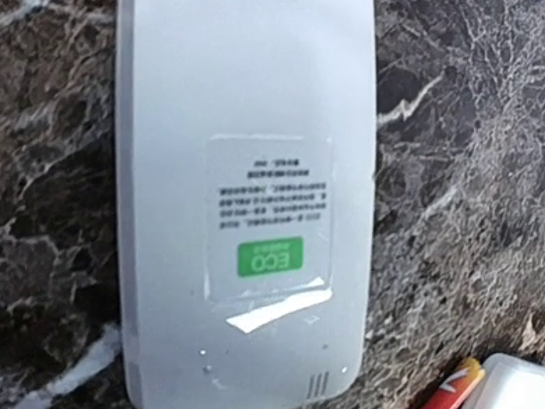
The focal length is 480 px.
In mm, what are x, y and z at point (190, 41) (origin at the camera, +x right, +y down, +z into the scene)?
(-14, -29, 80)

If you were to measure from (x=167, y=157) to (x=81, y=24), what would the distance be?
0.035m

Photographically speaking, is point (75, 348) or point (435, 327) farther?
point (435, 327)

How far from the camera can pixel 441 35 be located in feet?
0.449

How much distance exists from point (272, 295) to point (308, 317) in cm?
1.1

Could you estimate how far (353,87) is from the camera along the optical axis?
0.327 ft

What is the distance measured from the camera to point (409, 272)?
14.0cm

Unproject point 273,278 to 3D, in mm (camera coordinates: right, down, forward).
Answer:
(0, 15, 94)

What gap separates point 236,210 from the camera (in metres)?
0.088

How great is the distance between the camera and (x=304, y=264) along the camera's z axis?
0.097 metres

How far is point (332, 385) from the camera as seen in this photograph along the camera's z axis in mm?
106

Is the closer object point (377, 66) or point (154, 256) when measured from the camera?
point (154, 256)

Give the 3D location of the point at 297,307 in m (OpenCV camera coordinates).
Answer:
(0.005, 0.021, 0.097)

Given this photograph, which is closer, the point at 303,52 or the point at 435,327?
the point at 303,52

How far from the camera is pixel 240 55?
0.086m

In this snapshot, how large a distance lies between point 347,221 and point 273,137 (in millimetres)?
25

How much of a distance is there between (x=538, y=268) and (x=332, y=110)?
0.142 meters

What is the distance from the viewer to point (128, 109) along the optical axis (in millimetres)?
78

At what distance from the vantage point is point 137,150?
0.255ft

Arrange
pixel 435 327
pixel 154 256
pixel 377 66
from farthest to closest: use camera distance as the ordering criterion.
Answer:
pixel 435 327 → pixel 377 66 → pixel 154 256

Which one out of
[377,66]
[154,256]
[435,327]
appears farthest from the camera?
[435,327]

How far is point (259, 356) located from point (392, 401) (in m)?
0.074

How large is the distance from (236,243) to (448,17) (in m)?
0.104
